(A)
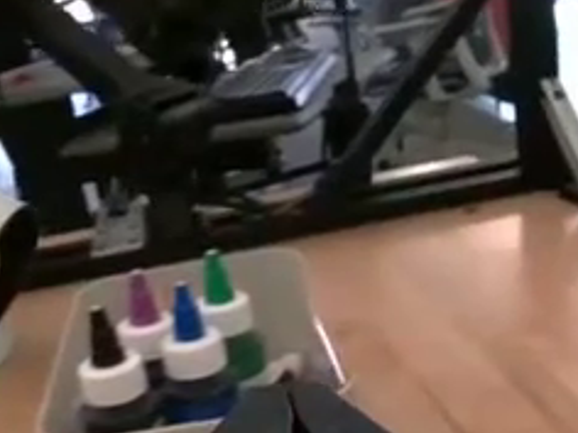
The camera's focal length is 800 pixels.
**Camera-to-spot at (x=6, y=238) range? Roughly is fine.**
Approx. 60cm

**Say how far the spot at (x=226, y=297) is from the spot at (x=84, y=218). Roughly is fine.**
Approx. 88cm

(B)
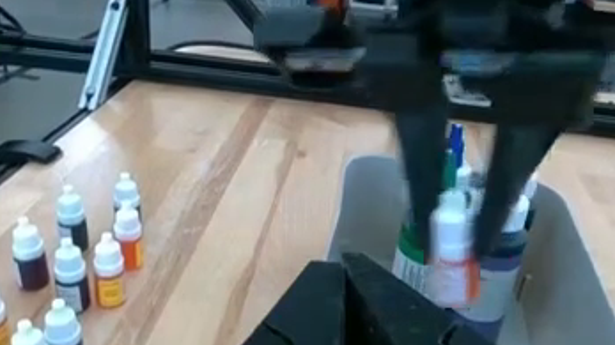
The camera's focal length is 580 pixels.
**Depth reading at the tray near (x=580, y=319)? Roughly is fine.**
Approx. 29cm

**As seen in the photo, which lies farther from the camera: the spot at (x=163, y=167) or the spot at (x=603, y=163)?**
The spot at (x=603, y=163)

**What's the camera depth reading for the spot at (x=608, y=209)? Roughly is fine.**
Approx. 52cm

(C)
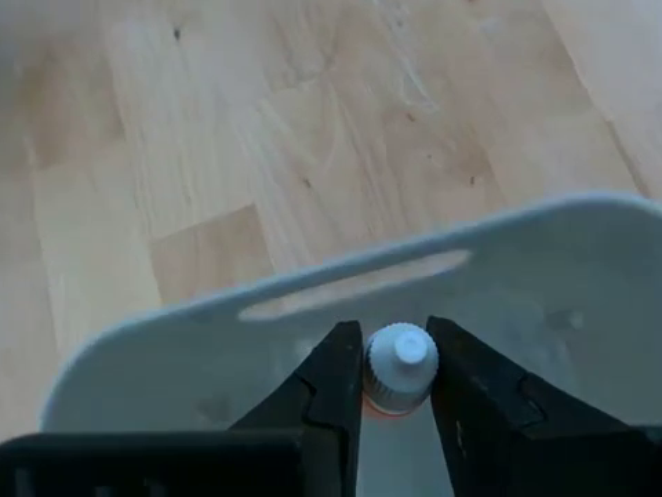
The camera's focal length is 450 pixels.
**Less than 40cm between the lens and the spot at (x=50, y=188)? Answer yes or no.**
Yes

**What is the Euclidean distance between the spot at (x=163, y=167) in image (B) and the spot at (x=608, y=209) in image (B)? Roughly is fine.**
Approx. 40cm

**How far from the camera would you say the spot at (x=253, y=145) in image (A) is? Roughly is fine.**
Approx. 107cm

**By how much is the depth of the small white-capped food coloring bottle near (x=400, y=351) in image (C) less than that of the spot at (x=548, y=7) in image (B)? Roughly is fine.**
13cm

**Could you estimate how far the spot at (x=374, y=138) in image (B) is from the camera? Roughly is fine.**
Approx. 62cm

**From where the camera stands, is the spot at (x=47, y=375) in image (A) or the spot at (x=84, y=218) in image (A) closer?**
The spot at (x=47, y=375) in image (A)

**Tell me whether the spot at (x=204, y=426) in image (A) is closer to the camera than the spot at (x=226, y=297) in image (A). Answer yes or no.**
Yes

